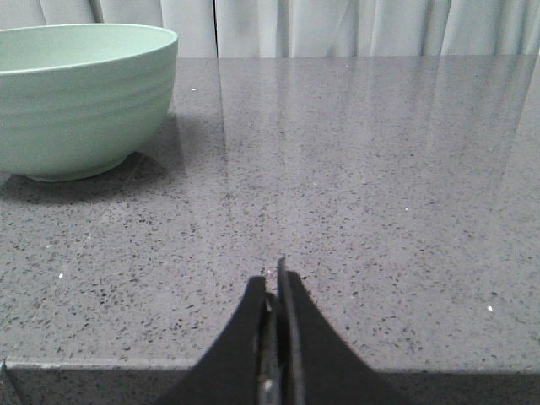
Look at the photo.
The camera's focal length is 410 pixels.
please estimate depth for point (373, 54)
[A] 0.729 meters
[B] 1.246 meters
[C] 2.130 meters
[A] 0.729 meters
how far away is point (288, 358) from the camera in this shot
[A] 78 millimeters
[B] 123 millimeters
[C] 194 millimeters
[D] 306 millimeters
[A] 78 millimeters
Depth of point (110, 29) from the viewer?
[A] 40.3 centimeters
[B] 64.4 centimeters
[A] 40.3 centimeters
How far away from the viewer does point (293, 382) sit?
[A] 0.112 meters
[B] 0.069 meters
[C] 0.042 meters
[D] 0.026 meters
[B] 0.069 meters
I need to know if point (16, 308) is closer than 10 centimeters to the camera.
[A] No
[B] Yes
[A] No
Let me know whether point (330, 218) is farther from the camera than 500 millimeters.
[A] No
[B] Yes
[A] No
